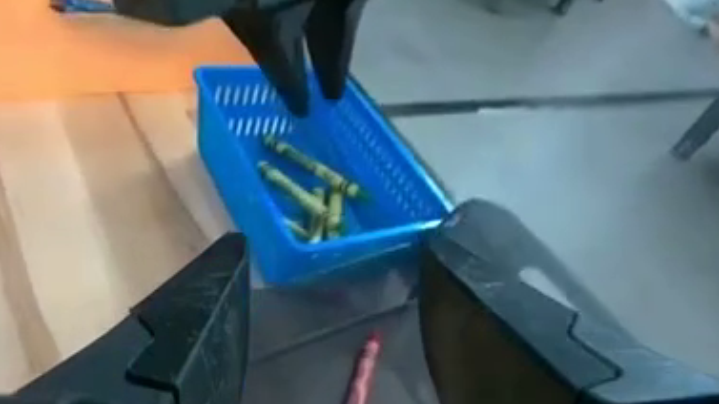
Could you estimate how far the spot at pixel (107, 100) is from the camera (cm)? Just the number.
41
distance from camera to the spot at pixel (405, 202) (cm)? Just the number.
39
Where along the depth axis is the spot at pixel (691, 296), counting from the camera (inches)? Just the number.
80
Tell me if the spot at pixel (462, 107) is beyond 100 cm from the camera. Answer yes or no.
Yes
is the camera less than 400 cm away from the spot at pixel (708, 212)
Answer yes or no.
Yes
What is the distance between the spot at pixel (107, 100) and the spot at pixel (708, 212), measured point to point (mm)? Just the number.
2530
